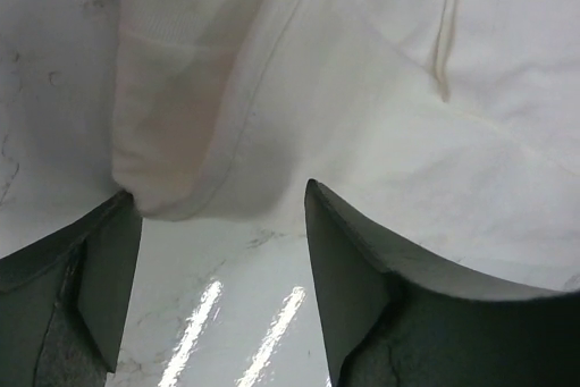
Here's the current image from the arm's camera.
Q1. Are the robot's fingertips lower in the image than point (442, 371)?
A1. No.

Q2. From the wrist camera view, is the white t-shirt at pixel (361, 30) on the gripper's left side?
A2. No.

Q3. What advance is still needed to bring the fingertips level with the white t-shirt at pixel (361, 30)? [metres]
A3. ~0.044 m.

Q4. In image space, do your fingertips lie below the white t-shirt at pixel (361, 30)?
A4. Yes.

